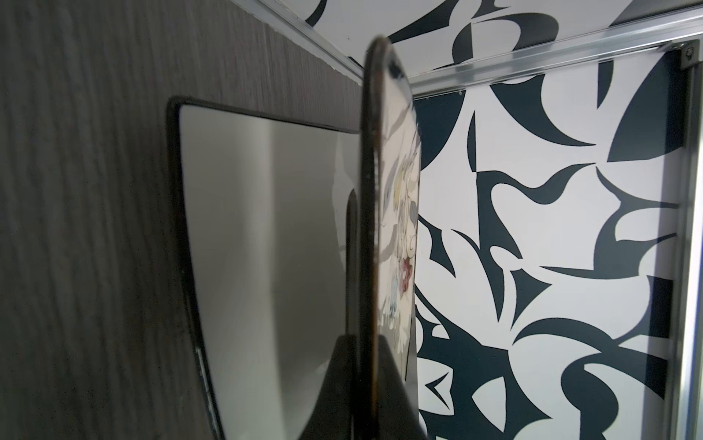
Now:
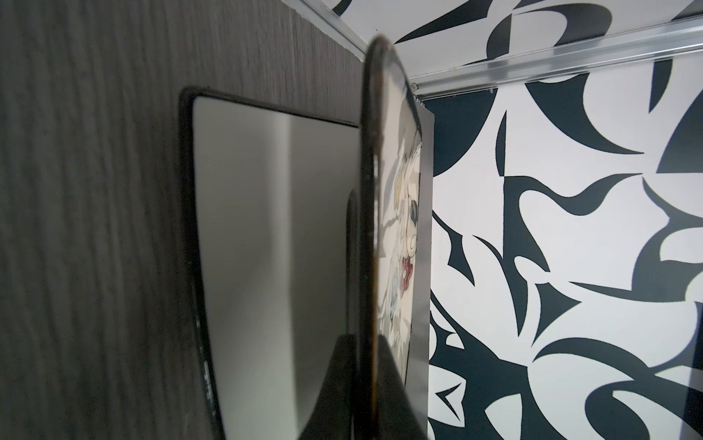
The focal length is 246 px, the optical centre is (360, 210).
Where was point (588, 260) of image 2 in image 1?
[555, 245]
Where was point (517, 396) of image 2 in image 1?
[501, 379]
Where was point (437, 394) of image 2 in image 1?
[427, 385]
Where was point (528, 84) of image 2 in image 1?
[493, 85]
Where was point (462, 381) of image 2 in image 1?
[450, 370]
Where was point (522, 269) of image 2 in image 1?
[498, 258]
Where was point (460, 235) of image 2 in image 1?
[439, 230]
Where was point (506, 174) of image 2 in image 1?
[478, 169]
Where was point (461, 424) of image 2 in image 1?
[451, 412]
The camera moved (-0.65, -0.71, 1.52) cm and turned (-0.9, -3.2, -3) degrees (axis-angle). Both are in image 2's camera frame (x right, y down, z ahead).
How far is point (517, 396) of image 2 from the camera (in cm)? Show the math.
Same point in image 1: (501, 379)
Lens distortion: small, but non-square pixels can throw off triangulation
Depth ≈ 47.2 cm
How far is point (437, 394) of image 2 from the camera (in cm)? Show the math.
Same point in image 1: (427, 385)
Lens distortion: small, but non-square pixels can throw off triangulation
Depth ≈ 54.7 cm
